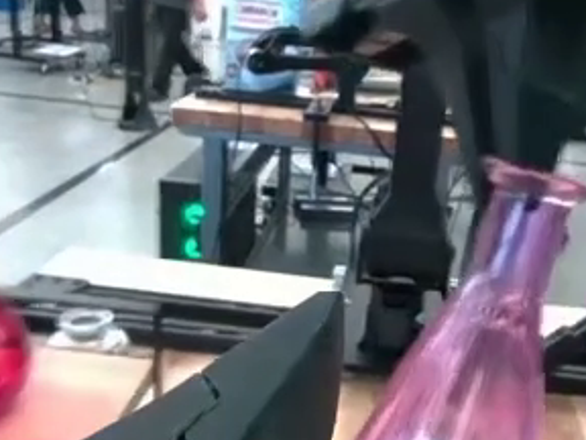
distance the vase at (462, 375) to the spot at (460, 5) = 115 millimeters
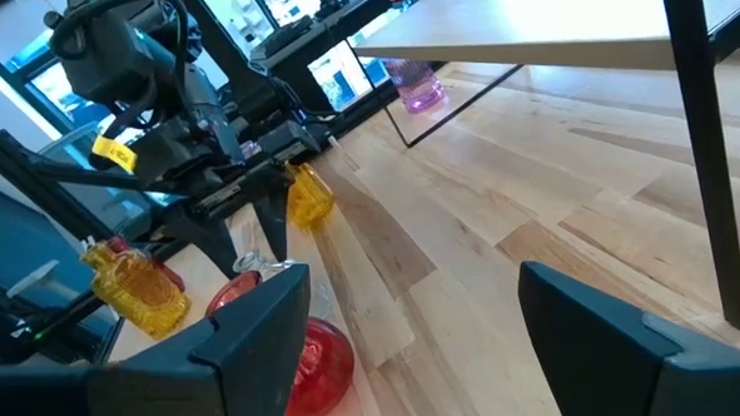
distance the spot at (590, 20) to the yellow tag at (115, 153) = 313 millimeters
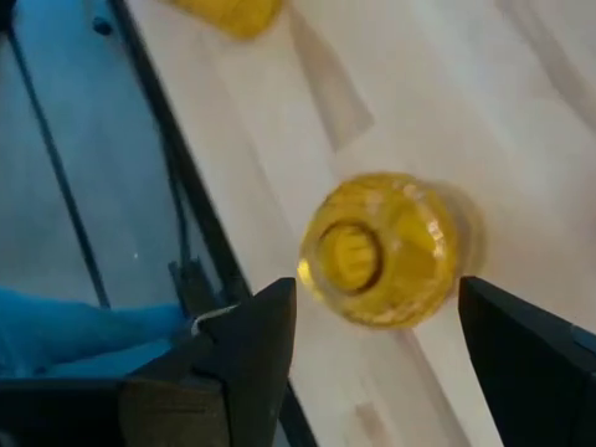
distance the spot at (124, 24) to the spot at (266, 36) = 161 millimeters
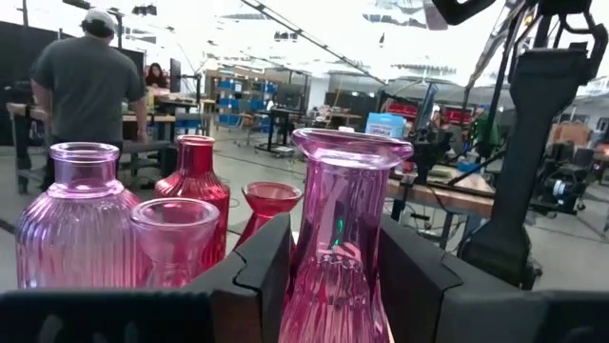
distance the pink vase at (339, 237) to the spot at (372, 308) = 24 millimeters
